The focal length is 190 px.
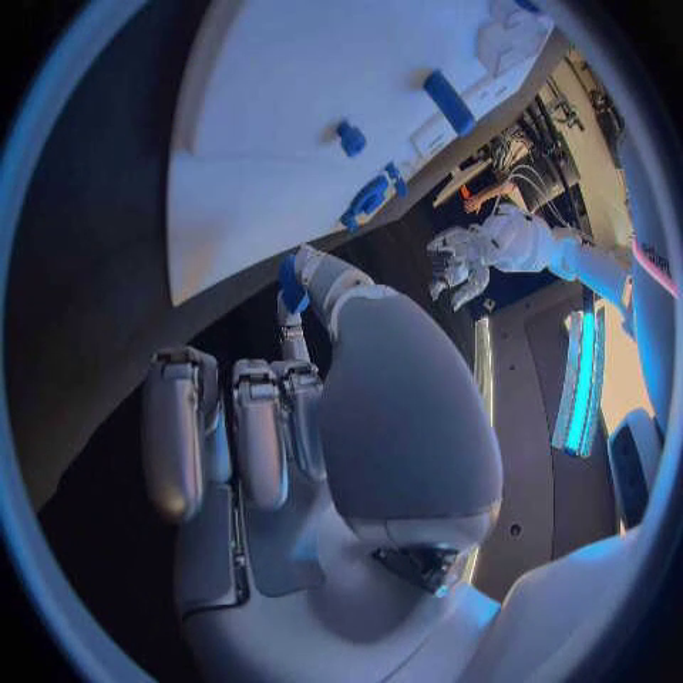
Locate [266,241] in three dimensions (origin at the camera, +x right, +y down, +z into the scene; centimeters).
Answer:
(-6.5, -7.5, 16.5)

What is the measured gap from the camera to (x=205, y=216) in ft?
0.272

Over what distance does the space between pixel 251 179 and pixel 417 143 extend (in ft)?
0.627

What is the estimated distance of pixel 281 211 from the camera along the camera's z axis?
140mm

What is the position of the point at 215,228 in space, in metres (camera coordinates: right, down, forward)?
(-0.075, -0.056, 0.097)

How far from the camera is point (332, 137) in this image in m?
0.086

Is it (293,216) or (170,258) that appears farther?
(293,216)

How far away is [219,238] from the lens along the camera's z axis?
0.108 m

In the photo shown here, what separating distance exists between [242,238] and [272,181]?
0.047 meters

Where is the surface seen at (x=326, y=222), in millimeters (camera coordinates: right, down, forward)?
(-13, -127, 239)

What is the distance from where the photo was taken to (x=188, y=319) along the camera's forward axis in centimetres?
16.6

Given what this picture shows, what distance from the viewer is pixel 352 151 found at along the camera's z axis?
0.082 m

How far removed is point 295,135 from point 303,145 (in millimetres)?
14

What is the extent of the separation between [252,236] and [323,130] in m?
0.091

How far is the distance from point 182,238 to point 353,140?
101mm

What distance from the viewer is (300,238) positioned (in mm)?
221

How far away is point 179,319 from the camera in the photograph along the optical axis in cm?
15.1

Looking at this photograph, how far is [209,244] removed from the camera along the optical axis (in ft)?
0.342
